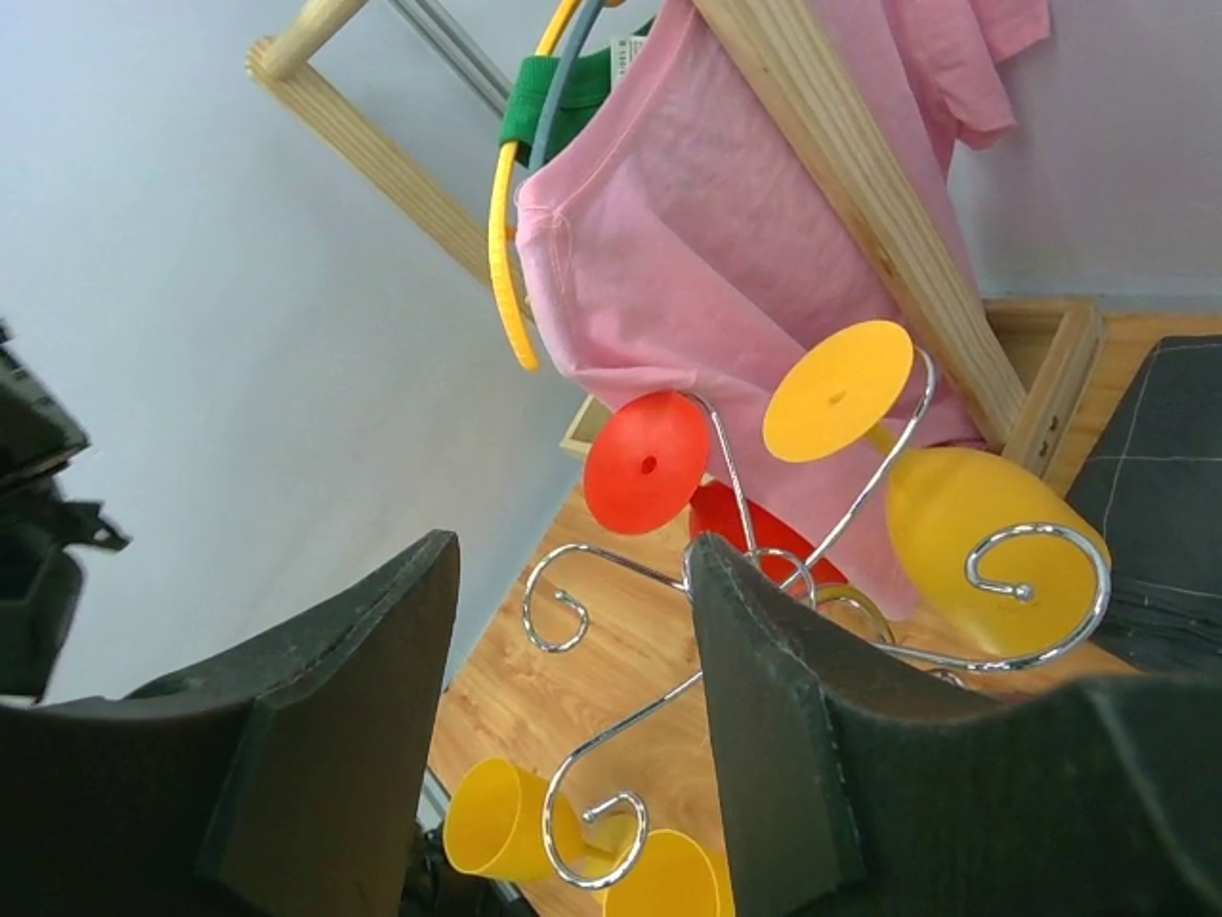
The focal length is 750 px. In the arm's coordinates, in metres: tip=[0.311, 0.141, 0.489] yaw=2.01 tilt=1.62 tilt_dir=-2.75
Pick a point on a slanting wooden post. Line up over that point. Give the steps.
Slanting wooden post: at (774, 39)
Going straight down, the gripper lands: below the image
Offset right in the image ≈ 0.073 m
Offset up in the image ≈ 0.310 m
Image right, in the arm's axes = (cos(yaw), sin(yaw)) = (cos(2.01), sin(2.01)) = (-0.425, 0.905)
Image up, in the arm's axes = (-sin(yaw), cos(yaw)) = (-0.905, -0.425)
Move = offset right · image right + offset up · image up = 0.073 · (-0.425, 0.905) + 0.310 · (-0.905, -0.425) = (-0.312, -0.066) m
Target = tip + move = (0.311, 0.141) + (-0.312, -0.066) = (-0.001, 0.075) m
Distance to move = √((-0.312)² + (-0.066)²) = 0.319 m
Lined up already (within 0.02 m)? 0.319 ≥ 0.02, so no
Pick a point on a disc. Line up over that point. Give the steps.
Disc: at (846, 383)
Going straight down, the gripper lands: below the image
Offset right in the image ≈ 0.033 m
Offset up in the image ≈ 0.153 m
Image right, in the arm's axes = (cos(yaw), sin(yaw)) = (cos(2.01), sin(2.01)) = (-0.425, 0.905)
Image up, in the arm's axes = (-sin(yaw), cos(yaw)) = (-0.905, -0.425)
Move = offset right · image right + offset up · image up = 0.033 · (-0.425, 0.905) + 0.153 · (-0.905, -0.425) = (-0.152, -0.035) m
Target = tip + move = (0.311, 0.141) + (-0.152, -0.035) = (0.159, 0.106) m
Distance to move = √((-0.152)² + (-0.035)²) = 0.156 m
Lined up already (within 0.02 m)? 0.156 ≥ 0.02, so no
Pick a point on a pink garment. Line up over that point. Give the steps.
Pink garment: at (690, 262)
Going straight down, the gripper lands: below the image
Offset right in the image ≈ -0.013 m
Offset up in the image ≈ 0.248 m
Image right, in the arm's axes = (cos(yaw), sin(yaw)) = (cos(2.01), sin(2.01)) = (-0.425, 0.905)
Image up, in the arm's axes = (-sin(yaw), cos(yaw)) = (-0.905, -0.425)
Move = offset right · image right + offset up · image up = -0.013 · (-0.425, 0.905) + 0.248 · (-0.905, -0.425) = (-0.219, -0.117) m
Target = tip + move = (0.311, 0.141) + (-0.219, -0.117) = (0.092, 0.024) m
Distance to move = √((-0.219)² + (-0.117)²) = 0.248 m
Lined up already (within 0.02 m)? 0.248 ≥ 0.02, so no
